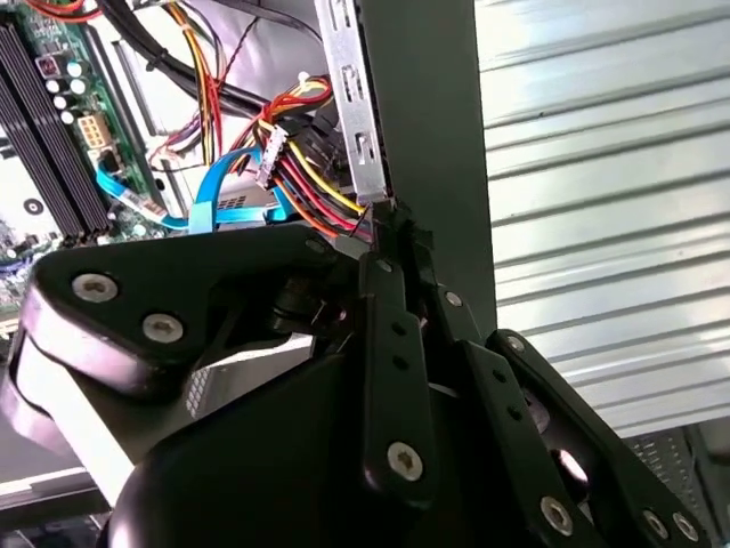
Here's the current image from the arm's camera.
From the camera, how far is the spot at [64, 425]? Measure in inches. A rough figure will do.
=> 3 in
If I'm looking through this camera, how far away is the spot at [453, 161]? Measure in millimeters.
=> 163 mm
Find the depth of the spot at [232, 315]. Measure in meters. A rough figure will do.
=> 0.10 m
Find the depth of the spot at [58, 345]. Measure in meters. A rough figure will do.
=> 0.07 m
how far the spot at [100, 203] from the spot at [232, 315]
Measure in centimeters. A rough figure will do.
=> 27 cm
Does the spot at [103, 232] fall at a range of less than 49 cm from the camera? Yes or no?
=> Yes
